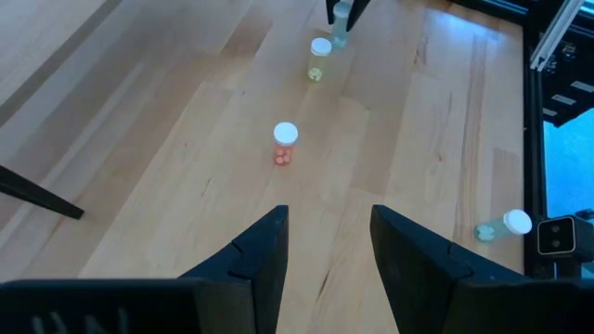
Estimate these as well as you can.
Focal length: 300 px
If someone accidentally deleted half the image and the white cap located at (516, 218) vanished, which half went, left or right? -> right
For a viewer looking at a mirror reflection of this photo, which item sits on the left-hand side, the pink bottle located at (285, 129) or the white cap located at (516, 218)? -> the white cap
Going from the top of the image toward the bottom, which do you get to later: the pink bottle located at (285, 129) or the white cap located at (516, 218)? -> the white cap
